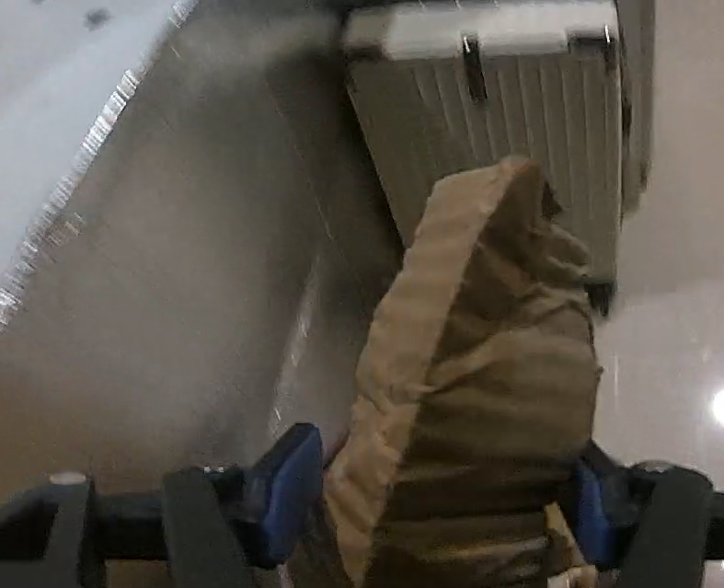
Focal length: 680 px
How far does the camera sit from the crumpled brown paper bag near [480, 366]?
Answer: 9.8 cm
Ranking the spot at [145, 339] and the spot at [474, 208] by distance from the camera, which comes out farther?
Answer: The spot at [145, 339]
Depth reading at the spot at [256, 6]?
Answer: 64.8 cm
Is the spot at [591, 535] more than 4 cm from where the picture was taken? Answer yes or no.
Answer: Yes
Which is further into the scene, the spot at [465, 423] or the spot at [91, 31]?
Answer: The spot at [91, 31]
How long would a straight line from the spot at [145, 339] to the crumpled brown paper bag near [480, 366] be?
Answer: 45.8 cm
